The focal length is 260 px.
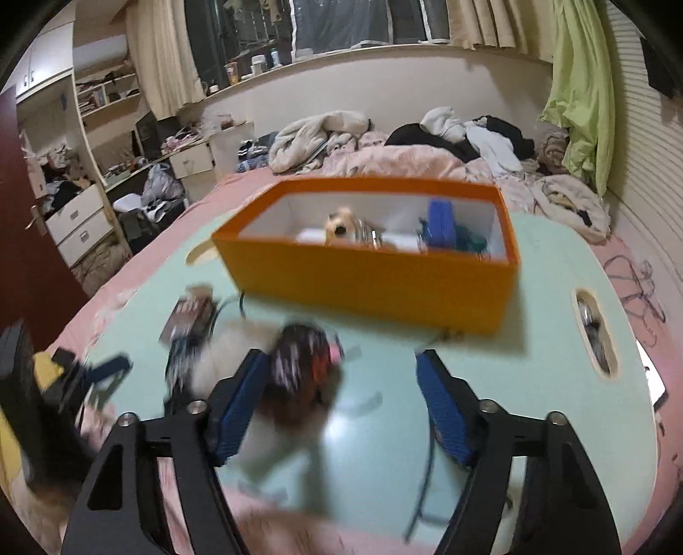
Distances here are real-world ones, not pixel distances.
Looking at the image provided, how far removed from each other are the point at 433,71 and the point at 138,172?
1.964 meters

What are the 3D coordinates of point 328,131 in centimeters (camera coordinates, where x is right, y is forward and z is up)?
(-5.6, 112.0, 75.0)

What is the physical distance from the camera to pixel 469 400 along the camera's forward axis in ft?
0.238

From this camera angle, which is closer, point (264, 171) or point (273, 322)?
point (273, 322)

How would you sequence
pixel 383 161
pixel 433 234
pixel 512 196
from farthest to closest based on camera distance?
pixel 512 196 > pixel 383 161 > pixel 433 234

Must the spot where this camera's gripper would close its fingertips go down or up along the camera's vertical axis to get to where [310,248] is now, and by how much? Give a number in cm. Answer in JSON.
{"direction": "up", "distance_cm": 6.1}

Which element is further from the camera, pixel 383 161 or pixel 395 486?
pixel 383 161

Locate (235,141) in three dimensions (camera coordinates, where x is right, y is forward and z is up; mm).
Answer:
(-625, 1314, 862)

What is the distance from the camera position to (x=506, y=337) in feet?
0.533

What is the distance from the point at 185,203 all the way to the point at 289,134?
0.840 metres

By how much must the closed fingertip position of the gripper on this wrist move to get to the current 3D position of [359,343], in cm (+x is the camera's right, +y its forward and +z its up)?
(1.3, 5.6, -0.5)

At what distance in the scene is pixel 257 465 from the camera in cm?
12.5

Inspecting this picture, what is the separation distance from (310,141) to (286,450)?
1.254 meters

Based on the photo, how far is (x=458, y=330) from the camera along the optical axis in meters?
0.171

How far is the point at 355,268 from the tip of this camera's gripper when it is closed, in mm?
60

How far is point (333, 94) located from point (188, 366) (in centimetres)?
144.7

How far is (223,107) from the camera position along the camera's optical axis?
1324mm

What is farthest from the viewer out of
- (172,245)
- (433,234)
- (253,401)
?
(172,245)

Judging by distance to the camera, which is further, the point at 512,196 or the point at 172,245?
the point at 172,245

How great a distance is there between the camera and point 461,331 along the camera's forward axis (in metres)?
0.171

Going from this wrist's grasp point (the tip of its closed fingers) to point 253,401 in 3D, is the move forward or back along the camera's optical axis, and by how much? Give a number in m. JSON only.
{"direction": "back", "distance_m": 0.038}

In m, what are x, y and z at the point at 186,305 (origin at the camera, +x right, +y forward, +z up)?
(-0.147, 0.221, -0.019)

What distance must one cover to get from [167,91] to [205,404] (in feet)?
6.994

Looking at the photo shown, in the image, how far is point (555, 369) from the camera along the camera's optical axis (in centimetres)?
13.2

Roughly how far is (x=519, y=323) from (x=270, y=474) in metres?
0.203

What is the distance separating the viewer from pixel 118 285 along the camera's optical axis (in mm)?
652

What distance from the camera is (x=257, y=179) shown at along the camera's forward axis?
1148mm
